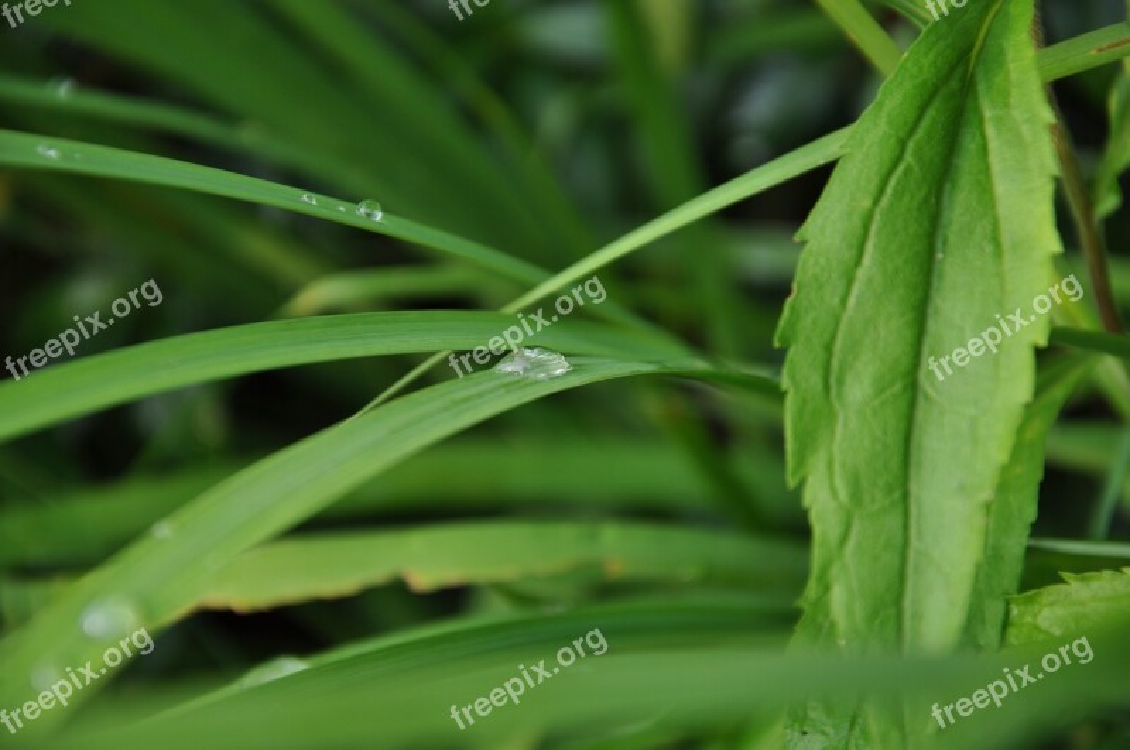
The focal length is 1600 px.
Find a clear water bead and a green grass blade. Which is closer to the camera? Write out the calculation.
Clear water bead: at (534, 365), depth ≈ 15.4 cm
Green grass blade: at (499, 560), depth ≈ 20.3 cm
Comparison: 15.4 < 20.3
Closer to the camera: clear water bead
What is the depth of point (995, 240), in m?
0.143
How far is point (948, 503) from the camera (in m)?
0.143
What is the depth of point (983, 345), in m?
0.143
